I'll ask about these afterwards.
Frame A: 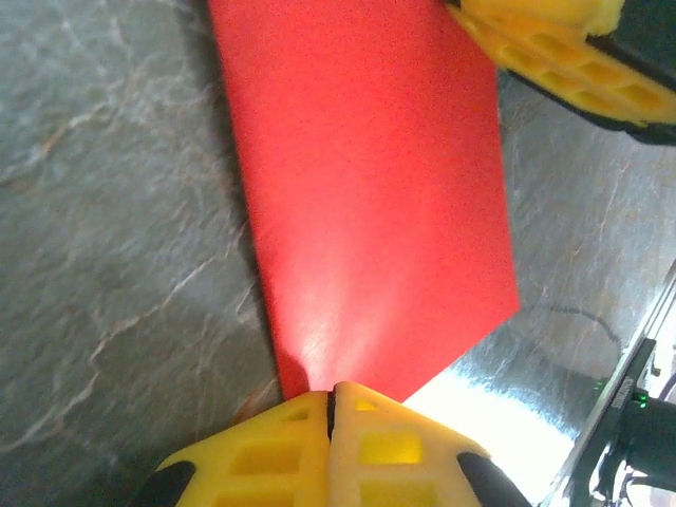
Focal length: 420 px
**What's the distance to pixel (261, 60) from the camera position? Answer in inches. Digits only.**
2.7

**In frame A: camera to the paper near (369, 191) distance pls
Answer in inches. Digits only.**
3.7

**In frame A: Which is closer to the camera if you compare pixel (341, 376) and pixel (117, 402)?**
pixel (117, 402)

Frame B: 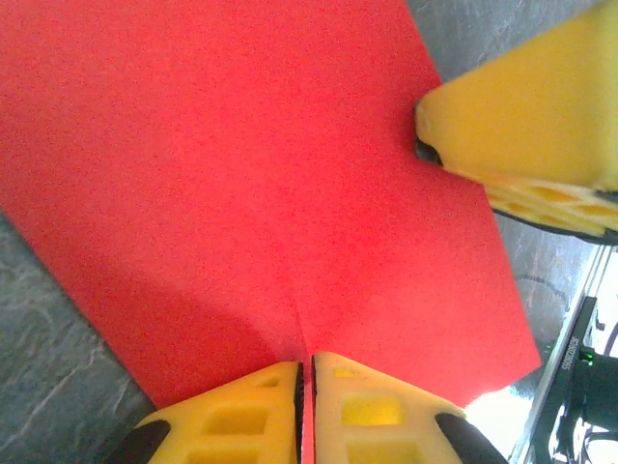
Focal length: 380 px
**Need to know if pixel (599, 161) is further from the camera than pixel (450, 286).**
no

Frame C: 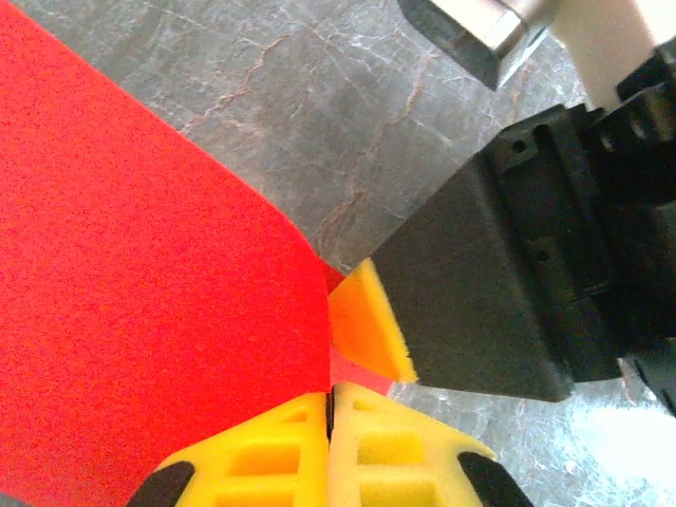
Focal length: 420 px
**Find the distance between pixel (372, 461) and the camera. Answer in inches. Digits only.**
2.7

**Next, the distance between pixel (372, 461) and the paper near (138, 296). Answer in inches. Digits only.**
3.2

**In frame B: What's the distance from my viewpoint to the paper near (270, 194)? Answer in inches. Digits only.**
3.3

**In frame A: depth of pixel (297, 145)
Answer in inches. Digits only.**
3.1

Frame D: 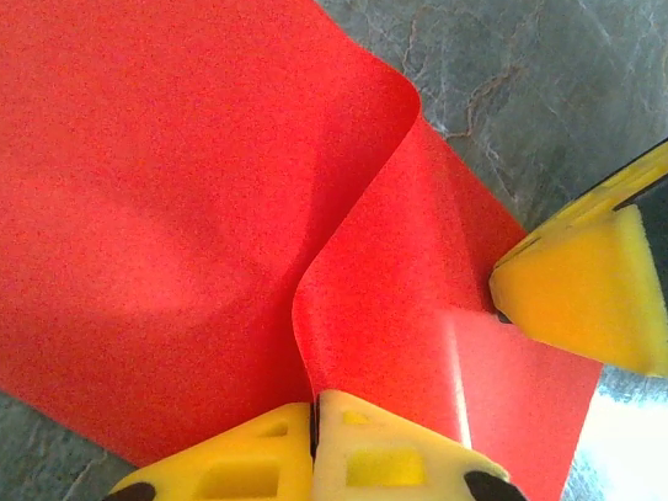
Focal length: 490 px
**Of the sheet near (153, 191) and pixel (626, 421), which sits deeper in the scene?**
pixel (626, 421)

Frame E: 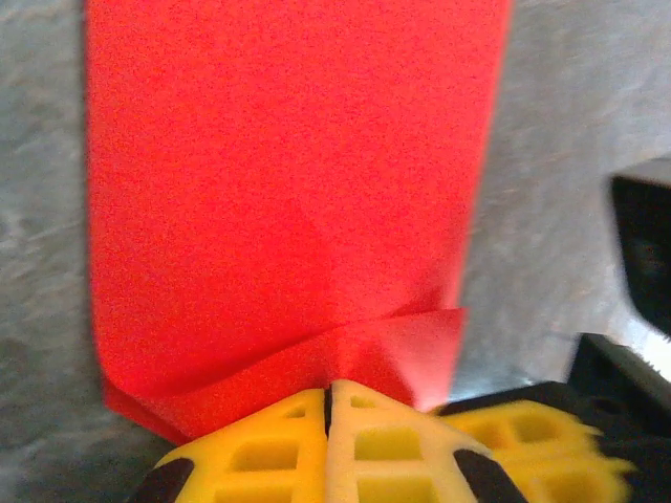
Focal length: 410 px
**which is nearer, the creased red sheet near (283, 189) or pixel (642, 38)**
creased red sheet near (283, 189)

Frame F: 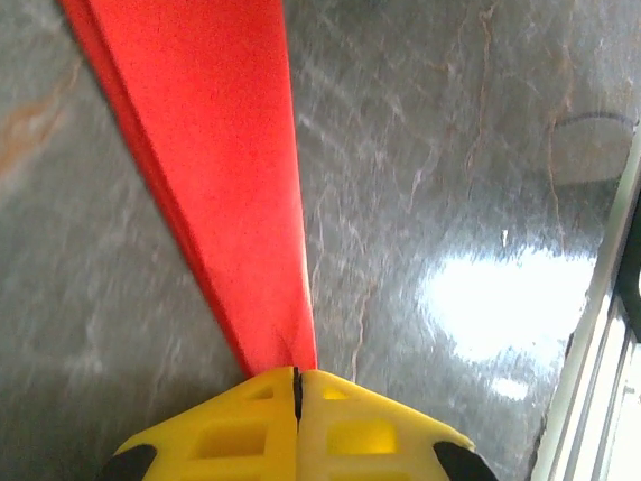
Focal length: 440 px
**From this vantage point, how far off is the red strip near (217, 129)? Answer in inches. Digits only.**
3.4

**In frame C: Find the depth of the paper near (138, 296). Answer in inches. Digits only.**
4.6

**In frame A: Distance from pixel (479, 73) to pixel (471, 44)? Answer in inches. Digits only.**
0.3

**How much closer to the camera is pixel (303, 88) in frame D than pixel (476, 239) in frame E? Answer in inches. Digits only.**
1.2

